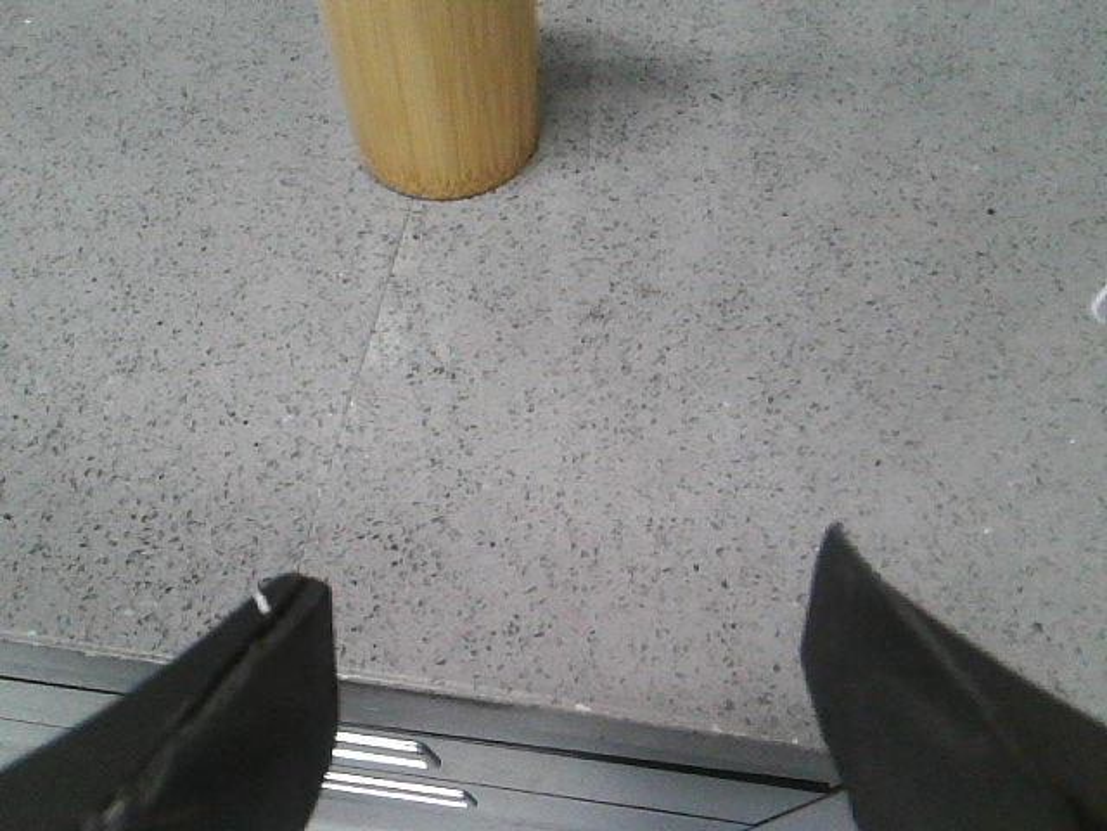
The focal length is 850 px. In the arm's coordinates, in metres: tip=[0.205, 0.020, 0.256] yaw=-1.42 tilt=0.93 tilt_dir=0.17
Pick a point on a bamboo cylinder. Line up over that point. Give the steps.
Bamboo cylinder: at (436, 73)
Going straight down, the gripper lands at: (587, 795)
Offset right in the image: about -0.045 m
Offset up in the image: about 0.226 m
Image right, in the arm's axes = (cos(yaw), sin(yaw)) = (cos(-1.42), sin(-1.42)) = (0.150, -0.989)
Image up, in the arm's axes = (-sin(yaw), cos(yaw)) = (0.989, 0.150)
Move = offset right * image right + offset up * image up = -0.045 * (0.150, -0.989) + 0.226 * (0.989, 0.150) = (0.217, 0.078) m
Goal = tip + move = (0.205, 0.020) + (0.217, 0.078) = (0.422, 0.098) m
Distance to move = sqrt(0.217^2 + 0.078^2) = 0.231 m
Lined up already (within 0.02 m)? 0.231 >= 0.02, so no
